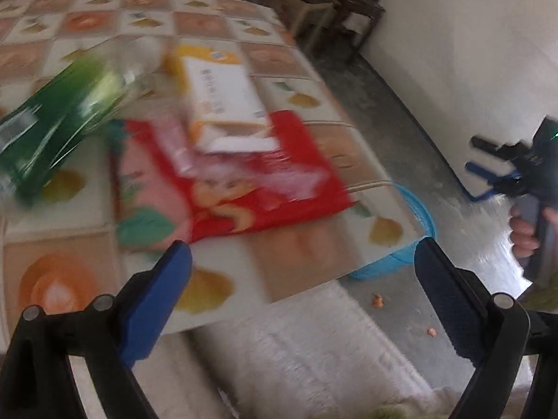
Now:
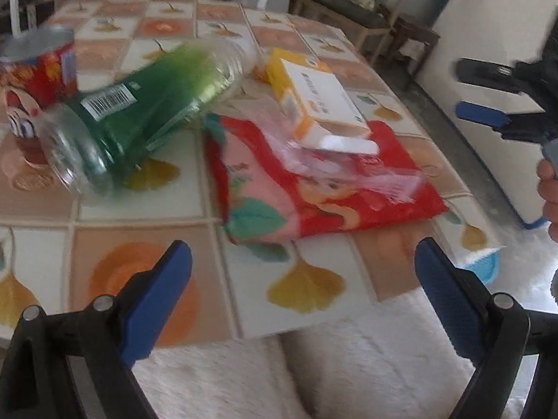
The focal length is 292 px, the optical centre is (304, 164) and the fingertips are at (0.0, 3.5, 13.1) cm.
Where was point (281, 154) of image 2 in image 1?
[174, 159]
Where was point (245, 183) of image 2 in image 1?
[140, 191]
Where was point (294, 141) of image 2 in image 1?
[188, 145]
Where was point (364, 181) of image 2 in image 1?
[263, 179]
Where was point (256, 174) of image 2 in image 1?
[151, 180]
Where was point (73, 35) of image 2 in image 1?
out of view
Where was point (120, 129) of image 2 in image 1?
[24, 153]
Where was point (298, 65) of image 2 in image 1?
[203, 61]
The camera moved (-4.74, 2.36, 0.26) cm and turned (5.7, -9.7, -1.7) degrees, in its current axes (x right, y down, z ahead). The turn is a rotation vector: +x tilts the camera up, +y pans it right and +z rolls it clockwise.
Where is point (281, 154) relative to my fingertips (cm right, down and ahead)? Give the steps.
In image 1: (174, 159)
Lens distortion: too large to triangulate
Estimated depth: about 22.9 cm
Right of the camera = (x - centre x) * depth / focal length = (281 - 304) * 22.9 / 292 = -1.8 cm
Down from the camera = (y - centre y) * depth / focal length = (154 - 164) * 22.9 / 292 = -0.8 cm
Offset = (right, down, depth) - fingertips = (-1.8, -0.8, 22.9) - (0.0, 3.5, 13.1) = (-1.8, -4.3, 9.8) cm
Would closing now pinch that exact spot? no
